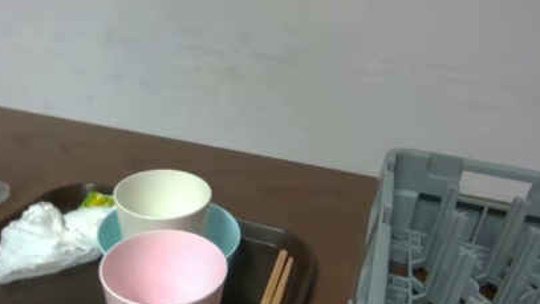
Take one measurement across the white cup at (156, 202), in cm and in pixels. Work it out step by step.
Actual size ~ 7.1 cm
Endpoints: (116, 204), (210, 201)
Size in the image = sqrt((210 - 116)**2 + (204 - 201)**2) = 94 px
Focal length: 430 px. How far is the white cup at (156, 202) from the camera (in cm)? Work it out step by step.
Distance from the camera = focal length * actual size / size in the image = 430 * 7.1 / 94 = 32.5 cm
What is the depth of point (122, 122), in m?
0.70
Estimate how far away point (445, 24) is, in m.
0.49
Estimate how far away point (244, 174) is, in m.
0.58
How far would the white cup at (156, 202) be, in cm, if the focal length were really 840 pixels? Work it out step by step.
Distance from the camera = focal length * actual size / size in the image = 840 * 7.1 / 94 = 63.4 cm
